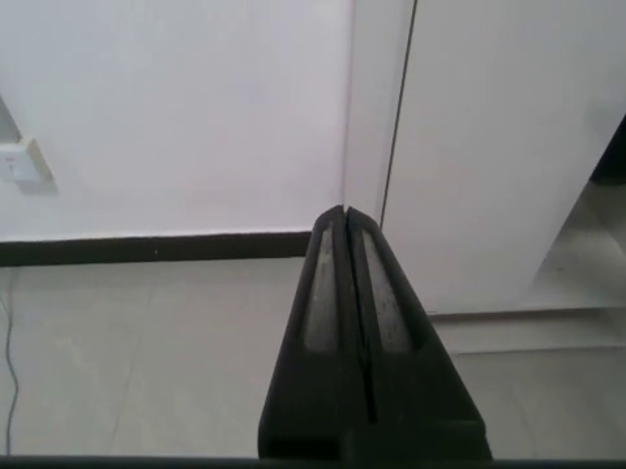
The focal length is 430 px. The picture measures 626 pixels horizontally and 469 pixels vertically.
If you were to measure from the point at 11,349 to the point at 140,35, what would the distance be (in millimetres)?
525

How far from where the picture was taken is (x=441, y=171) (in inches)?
15.81

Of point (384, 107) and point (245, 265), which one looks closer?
point (384, 107)

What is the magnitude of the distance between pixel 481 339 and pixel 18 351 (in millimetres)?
735

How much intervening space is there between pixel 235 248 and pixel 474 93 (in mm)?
517

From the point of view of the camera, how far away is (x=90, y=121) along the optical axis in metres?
0.598

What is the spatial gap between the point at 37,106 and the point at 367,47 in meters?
0.494

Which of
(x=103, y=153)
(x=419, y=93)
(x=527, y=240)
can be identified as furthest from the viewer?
(x=103, y=153)

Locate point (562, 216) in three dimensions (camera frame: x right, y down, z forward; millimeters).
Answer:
(273, -19, 463)

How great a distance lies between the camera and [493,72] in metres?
0.339

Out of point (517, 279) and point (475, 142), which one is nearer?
point (475, 142)

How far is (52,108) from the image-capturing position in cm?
58.2

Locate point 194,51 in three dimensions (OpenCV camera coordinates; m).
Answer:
(-0.153, -0.237, 0.547)

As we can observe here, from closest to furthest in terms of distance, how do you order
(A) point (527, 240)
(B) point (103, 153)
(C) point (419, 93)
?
(C) point (419, 93)
(A) point (527, 240)
(B) point (103, 153)

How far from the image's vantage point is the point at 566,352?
26.78 inches

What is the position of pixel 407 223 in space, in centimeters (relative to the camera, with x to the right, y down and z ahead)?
(9.8, -1.2, 44.4)

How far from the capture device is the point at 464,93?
0.350 metres

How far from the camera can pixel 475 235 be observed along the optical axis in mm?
467

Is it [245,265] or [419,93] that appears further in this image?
[245,265]

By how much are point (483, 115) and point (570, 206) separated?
0.172 metres

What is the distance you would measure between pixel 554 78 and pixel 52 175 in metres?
0.676

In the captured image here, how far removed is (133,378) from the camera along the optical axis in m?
0.635

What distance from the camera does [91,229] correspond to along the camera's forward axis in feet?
2.379
